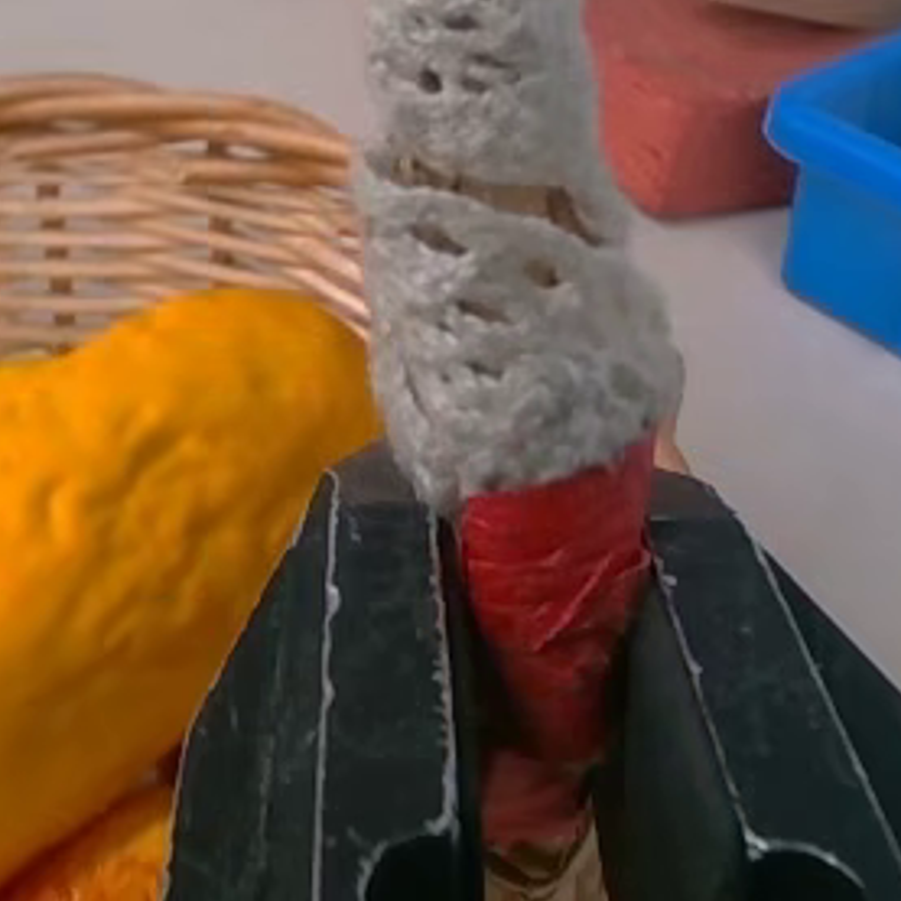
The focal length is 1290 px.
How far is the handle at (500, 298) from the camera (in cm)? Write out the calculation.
Actual size ≈ 1.5 cm
Edges: (376, 319), (643, 275)
Size in the image = √((643 − 376)² + (319 − 275)²) = 271 px
Distance from the camera = focal length × actual size ÷ size in the image = 1290 × 1.5 ÷ 271 = 7.1 cm
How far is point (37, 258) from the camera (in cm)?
23.9
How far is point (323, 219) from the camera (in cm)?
22.4
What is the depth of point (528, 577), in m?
0.071
